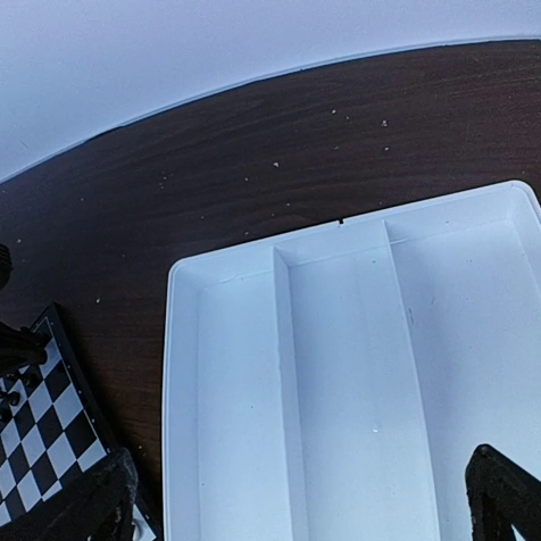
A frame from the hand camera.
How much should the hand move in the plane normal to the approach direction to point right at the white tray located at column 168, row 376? It's 9cm left and 8cm down in the gripper's frame.
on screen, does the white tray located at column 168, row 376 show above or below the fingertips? The white tray located at column 168, row 376 appears above the fingertips in the camera image.
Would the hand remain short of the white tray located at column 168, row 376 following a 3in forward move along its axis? Yes.
